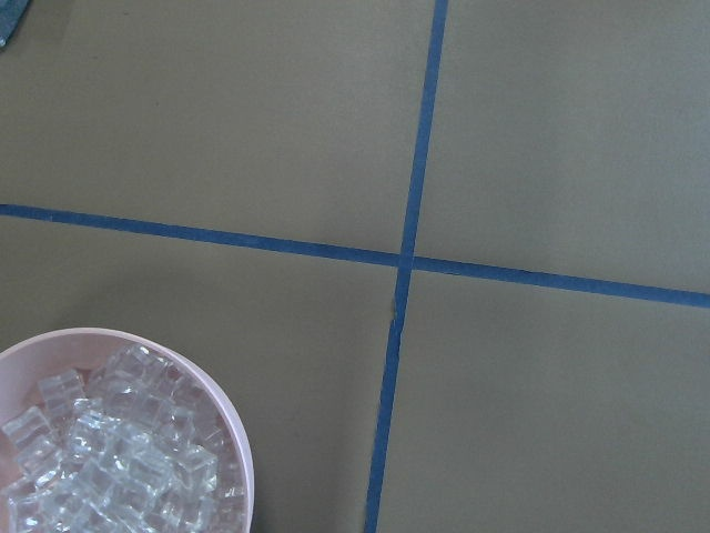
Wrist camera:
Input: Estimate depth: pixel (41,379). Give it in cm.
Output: 34.7 centimeters.
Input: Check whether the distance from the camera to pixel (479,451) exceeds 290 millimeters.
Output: Yes.
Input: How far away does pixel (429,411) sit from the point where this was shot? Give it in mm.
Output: 378 millimeters.
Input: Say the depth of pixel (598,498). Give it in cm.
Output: 36.2 centimeters.
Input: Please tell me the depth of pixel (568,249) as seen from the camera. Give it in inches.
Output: 15.1 inches.
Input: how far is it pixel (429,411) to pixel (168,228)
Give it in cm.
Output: 24.8 centimeters.
